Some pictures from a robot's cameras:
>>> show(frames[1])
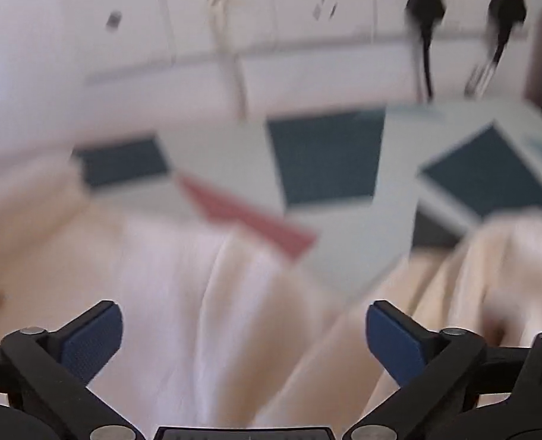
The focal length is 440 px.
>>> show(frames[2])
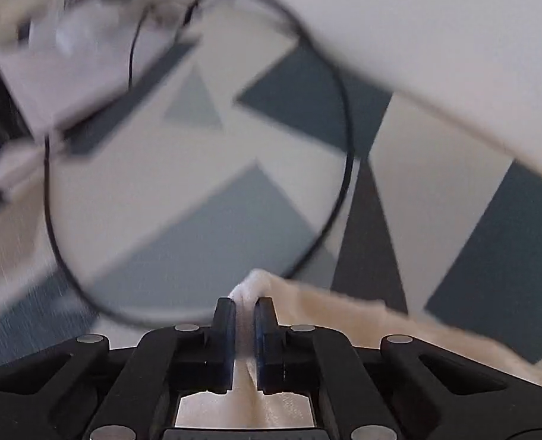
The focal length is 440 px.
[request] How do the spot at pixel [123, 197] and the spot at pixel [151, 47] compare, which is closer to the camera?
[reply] The spot at pixel [123, 197]
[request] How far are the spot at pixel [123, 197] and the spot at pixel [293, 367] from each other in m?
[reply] 0.185 metres
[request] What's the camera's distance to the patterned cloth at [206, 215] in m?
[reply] 0.235 metres
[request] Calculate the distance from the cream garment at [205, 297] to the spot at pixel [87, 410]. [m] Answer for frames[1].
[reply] 0.181 metres
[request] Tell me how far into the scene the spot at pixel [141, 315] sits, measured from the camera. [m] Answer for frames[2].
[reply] 0.210 metres
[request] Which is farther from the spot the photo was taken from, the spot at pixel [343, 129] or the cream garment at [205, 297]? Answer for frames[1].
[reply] The spot at pixel [343, 129]
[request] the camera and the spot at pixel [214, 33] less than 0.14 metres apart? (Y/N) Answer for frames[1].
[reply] N
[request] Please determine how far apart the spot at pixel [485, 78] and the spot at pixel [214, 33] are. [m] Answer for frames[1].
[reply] 0.258 metres
